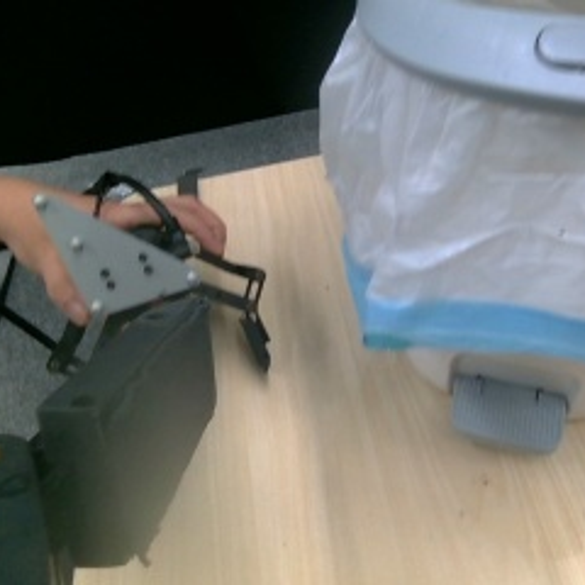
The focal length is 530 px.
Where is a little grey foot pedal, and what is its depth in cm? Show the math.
Position in the image: (510, 415)
Endpoints: (454, 403), (561, 426)
Span in pixels = √((561 - 454)² + (426 - 403)²) = 109 px
Real span ≈ 6.4 cm
Distance = focal length · real span / span in pixels = 530 · 6.4 / 109 = 31.1 cm
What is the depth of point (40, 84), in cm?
122.4
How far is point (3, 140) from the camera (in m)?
1.311
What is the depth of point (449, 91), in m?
0.169
